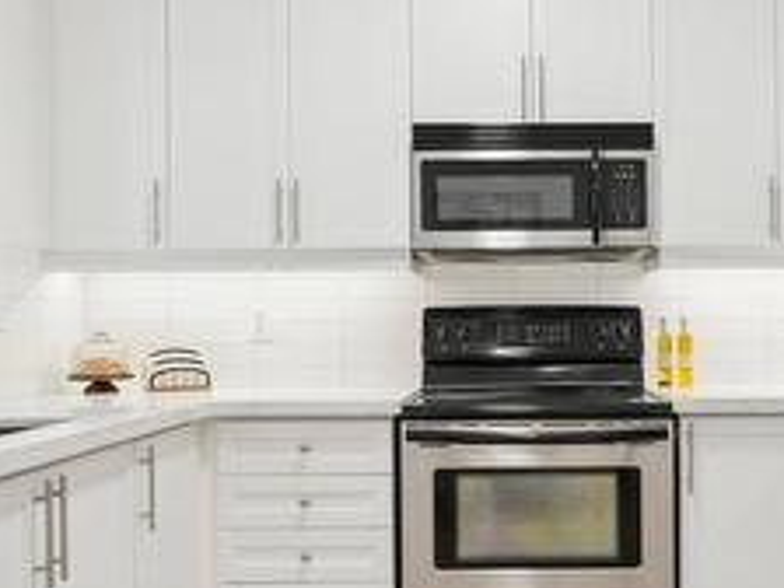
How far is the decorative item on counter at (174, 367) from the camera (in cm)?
350.2
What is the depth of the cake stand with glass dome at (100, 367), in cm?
328.7
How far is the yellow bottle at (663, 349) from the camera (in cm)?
361.9
